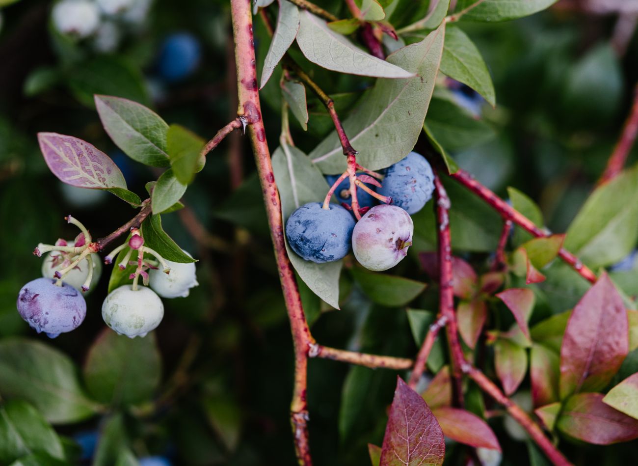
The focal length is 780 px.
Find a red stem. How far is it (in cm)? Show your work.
Position in the image: (518, 219)
Edge pixels: (456, 172), (595, 280)
Span in pixels = sqrt((595 - 456)^2 + (280 - 172)^2) = 176 px
True span: about 4.3 cm
Distance = focal length * true span / span in pixels = 780 * 4.3 / 176 = 19.1 cm
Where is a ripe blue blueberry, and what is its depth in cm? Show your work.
Position in the image: (320, 232)
Edge pixels: (286, 230), (351, 233)
Span in pixels = sqrt((351 - 286)^2 + (233 - 230)^2) = 65 px
True span: about 1.4 cm
Distance = focal length * true span / span in pixels = 780 * 1.4 / 65 = 16.8 cm
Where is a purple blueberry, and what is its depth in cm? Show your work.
Position in the image: (51, 306)
Edge pixels: (18, 296), (83, 316)
Span in pixels = sqrt((83 - 18)^2 + (316 - 296)^2) = 68 px
True span: about 1.4 cm
Distance = focal length * true span / span in pixels = 780 * 1.4 / 68 = 16.1 cm
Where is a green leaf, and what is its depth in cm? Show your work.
Position in the image: (294, 197)
Edge pixels: (287, 146), (332, 306)
Span in pixels = sqrt((332 - 287)^2 + (306 - 146)^2) = 166 px
True span: about 3.8 cm
Distance = focal length * true span / span in pixels = 780 * 3.8 / 166 = 17.9 cm
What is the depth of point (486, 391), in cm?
19.0
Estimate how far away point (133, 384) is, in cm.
23.2
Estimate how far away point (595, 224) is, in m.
0.22
